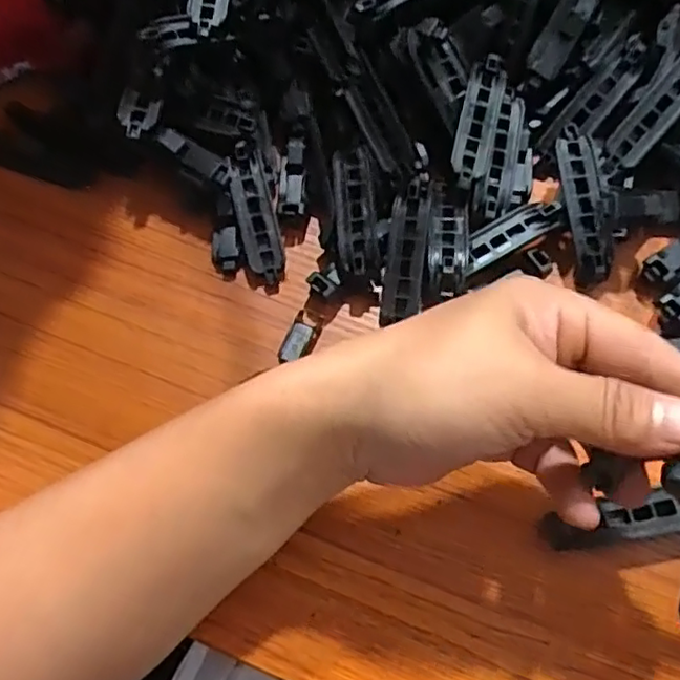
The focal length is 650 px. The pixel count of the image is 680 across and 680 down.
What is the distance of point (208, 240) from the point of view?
1.100 ft

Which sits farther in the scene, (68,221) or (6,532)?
(68,221)

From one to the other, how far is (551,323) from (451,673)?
14.9 cm

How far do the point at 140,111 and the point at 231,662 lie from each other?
0.309 meters

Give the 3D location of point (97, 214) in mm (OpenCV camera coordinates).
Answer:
(-129, -67, 347)

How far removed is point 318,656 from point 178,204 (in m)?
0.225

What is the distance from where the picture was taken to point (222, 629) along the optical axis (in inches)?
10.48

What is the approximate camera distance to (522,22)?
324 mm

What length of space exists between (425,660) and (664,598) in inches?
3.90

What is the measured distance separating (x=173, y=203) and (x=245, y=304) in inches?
2.79

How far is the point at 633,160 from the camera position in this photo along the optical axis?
31.1cm

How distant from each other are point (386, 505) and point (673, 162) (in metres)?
0.211

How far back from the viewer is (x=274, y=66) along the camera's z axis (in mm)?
331

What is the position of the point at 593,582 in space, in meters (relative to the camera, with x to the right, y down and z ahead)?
(0.103, 0.099, 0.265)

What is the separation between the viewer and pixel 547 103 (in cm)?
33.0

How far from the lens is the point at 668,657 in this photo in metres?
0.255

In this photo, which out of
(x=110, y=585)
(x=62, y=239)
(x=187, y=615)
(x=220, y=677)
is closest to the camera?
(x=110, y=585)

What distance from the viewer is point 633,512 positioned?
0.261 m

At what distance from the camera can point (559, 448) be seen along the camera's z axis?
0.223 metres

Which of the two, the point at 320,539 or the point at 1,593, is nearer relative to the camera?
the point at 1,593

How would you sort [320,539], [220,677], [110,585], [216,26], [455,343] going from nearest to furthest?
[455,343], [110,585], [320,539], [216,26], [220,677]

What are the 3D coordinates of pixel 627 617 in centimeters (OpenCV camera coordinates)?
(11.4, 11.1, 26.1)

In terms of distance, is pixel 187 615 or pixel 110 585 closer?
pixel 110 585
